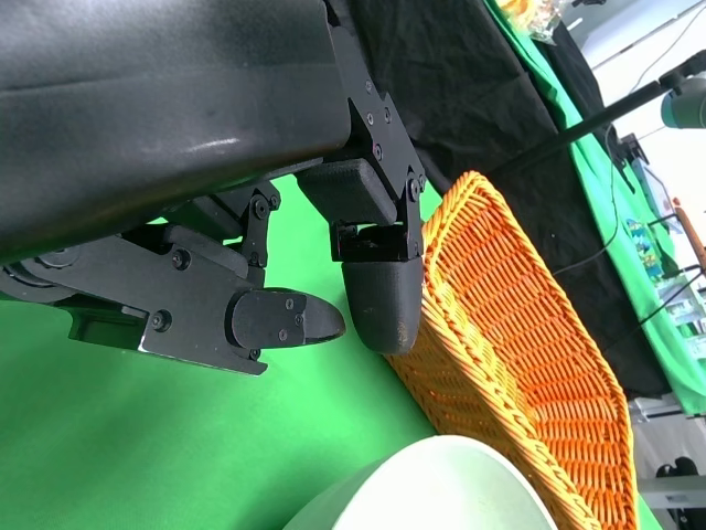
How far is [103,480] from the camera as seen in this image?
0.178 metres

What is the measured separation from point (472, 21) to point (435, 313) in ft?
2.048

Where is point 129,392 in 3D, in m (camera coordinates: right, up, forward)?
(-0.107, -0.059, 0.199)

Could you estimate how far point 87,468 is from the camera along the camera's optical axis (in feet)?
0.579

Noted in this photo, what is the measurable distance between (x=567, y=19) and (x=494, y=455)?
56.94 inches

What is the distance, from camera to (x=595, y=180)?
0.789m

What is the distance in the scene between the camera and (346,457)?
0.270 m

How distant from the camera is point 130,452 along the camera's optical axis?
19.0cm

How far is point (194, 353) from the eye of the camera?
9.1 centimetres

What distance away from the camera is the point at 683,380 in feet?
2.809

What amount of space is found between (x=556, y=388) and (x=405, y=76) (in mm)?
587

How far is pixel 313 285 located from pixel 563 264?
69.1 cm

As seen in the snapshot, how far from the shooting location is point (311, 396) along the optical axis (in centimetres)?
27.0

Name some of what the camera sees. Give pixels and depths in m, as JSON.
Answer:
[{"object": "basket", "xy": [519, 353], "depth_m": 0.433}]

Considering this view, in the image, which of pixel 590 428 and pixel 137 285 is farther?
pixel 590 428

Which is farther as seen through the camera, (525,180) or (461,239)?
(525,180)

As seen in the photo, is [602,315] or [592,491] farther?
[602,315]

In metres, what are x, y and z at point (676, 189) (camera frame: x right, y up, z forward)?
(1.218, 0.293, 1.645)
